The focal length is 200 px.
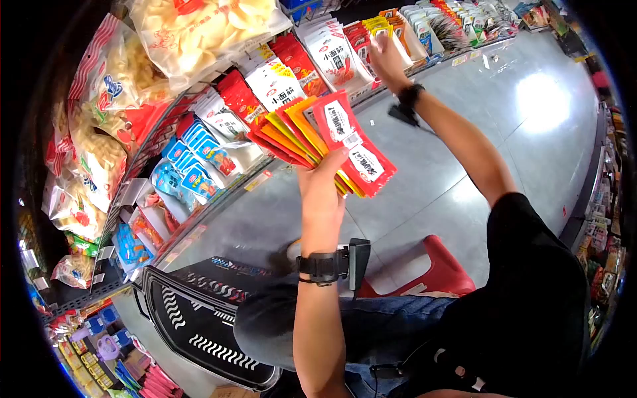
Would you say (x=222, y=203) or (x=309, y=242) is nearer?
(x=309, y=242)

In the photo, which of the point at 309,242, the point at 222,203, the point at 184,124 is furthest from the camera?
the point at 222,203

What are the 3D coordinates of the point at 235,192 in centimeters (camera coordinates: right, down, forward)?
(-28.5, -3.0, 59.6)

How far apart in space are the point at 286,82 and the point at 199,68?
0.26 meters

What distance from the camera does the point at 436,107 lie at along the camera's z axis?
0.28m

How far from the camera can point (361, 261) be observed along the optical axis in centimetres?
26.6

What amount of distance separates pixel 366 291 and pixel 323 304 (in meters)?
0.41

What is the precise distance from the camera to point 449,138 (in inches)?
11.41

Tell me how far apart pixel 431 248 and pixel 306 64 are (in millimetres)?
690

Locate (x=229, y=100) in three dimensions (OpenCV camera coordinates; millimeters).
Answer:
(-241, -255, 423)

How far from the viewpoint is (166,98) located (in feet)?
0.64

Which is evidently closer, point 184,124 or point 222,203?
point 184,124

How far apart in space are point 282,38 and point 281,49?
35mm

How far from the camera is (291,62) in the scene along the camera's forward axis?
0.43 metres

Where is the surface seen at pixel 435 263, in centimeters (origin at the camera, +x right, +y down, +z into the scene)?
(33.5, 18.5, 53.5)

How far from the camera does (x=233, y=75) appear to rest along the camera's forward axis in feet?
1.32

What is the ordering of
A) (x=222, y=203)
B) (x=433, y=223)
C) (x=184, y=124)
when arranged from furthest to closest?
(x=433, y=223)
(x=222, y=203)
(x=184, y=124)

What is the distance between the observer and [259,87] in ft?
1.35

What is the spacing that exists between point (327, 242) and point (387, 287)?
0.59 meters

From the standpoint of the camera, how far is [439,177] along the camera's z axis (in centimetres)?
68.4

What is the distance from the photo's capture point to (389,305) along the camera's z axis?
1.050 feet

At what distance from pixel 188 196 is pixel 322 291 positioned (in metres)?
0.58
